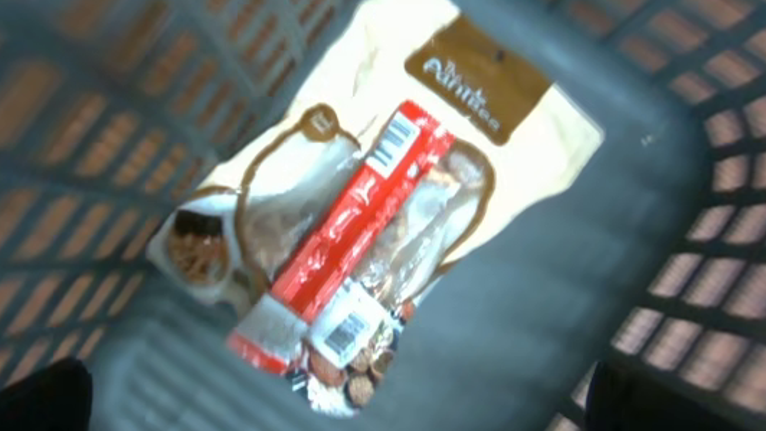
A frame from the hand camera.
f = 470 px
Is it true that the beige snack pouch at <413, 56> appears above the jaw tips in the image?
yes
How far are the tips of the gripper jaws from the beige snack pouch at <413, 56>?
21.3 centimeters
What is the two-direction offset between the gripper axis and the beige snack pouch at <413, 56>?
right: 4.7 centimeters and up: 3.9 centimeters
